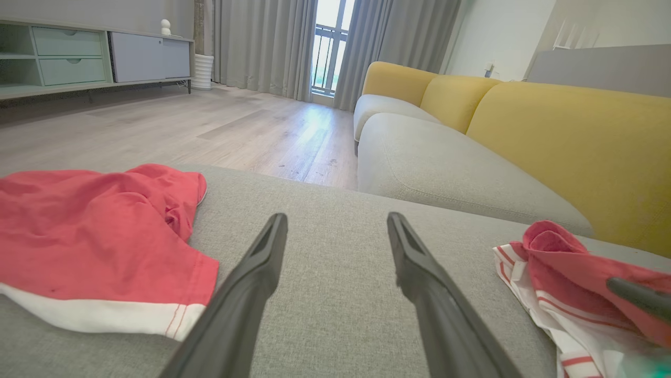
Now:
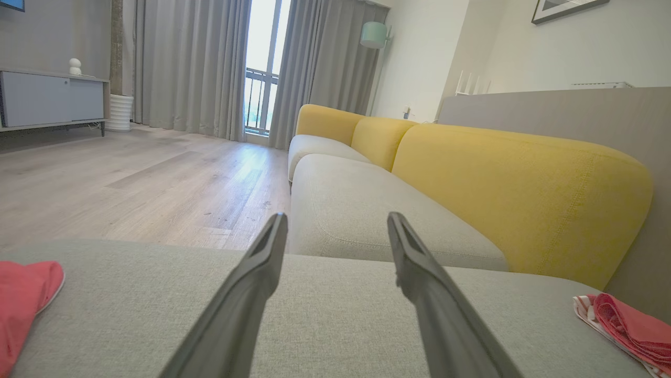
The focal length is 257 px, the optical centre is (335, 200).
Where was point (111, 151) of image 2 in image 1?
[198, 107]
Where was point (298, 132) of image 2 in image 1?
[364, 92]
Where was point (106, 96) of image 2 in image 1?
[191, 55]
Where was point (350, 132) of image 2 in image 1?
[421, 91]
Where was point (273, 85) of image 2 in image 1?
[342, 42]
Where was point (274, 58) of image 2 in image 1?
[344, 12]
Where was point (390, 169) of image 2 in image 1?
[464, 131]
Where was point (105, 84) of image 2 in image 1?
[190, 44]
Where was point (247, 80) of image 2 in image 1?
[316, 37]
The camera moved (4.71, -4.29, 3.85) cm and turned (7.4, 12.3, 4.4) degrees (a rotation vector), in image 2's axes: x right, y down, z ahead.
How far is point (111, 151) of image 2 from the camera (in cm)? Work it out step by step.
In image 1: (198, 107)
Lens distortion: small
Corrected for the turn = (198, 107) rotated by (-7.4, -12.3, -4.4) degrees = (117, 146)
Shift in x = 117 − 111 = 6 px, too small to triangulate
Depth by eye ≈ 186.8 cm
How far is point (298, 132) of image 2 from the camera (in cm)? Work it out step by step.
In image 1: (364, 92)
Lens distortion: small
Corrected for the turn = (364, 92) rotated by (-7.4, -12.3, -4.4) degrees = (302, 129)
Shift in x = 302 − 298 = 4 px, too small to triangulate
Depth by eye ≈ 277.6 cm
